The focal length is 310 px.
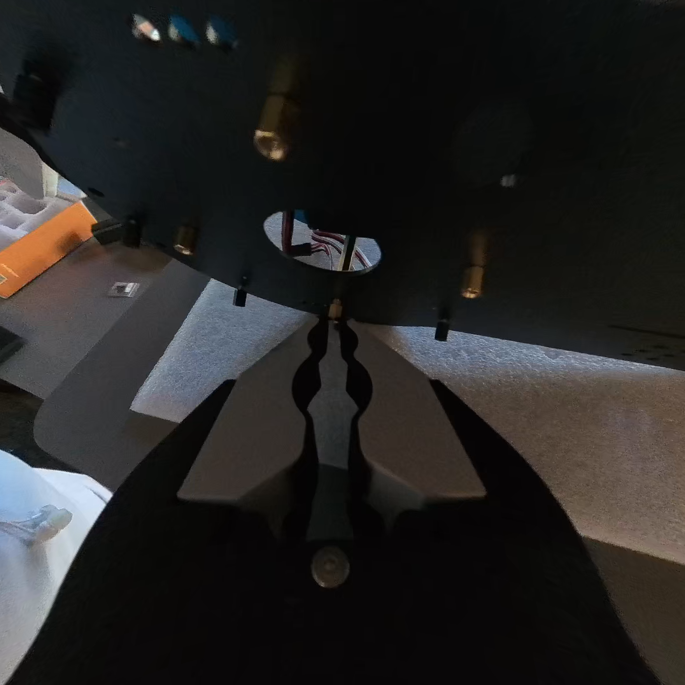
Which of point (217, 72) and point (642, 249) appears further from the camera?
point (642, 249)

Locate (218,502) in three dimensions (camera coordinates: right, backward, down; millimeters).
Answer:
(-25, -62, 33)

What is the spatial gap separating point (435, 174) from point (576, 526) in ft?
0.447

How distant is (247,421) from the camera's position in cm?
8.1

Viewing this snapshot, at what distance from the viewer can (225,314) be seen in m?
0.190

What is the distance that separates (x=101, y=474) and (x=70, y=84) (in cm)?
15.5

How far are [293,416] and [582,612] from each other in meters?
0.064

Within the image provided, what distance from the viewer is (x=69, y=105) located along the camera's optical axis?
0.222 ft

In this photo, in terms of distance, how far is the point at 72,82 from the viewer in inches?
2.44

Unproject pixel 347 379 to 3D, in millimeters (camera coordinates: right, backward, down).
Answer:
(2, -107, 13)

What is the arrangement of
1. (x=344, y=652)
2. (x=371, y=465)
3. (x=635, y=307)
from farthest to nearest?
(x=635, y=307) → (x=371, y=465) → (x=344, y=652)

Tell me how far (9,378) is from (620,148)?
91.1 centimetres

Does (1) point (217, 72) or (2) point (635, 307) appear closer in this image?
(1) point (217, 72)

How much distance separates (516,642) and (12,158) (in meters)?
0.257

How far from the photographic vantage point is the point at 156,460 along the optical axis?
0.070m

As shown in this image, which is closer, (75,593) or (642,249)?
(75,593)

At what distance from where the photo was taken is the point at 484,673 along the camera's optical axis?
4.0cm

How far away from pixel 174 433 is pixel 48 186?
0.574 feet

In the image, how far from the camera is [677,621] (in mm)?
104

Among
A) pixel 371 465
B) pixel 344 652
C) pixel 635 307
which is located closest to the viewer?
pixel 344 652

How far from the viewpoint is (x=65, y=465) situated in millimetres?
152

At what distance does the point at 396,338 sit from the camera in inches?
6.71

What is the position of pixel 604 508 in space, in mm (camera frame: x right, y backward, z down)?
(100, -122, 64)
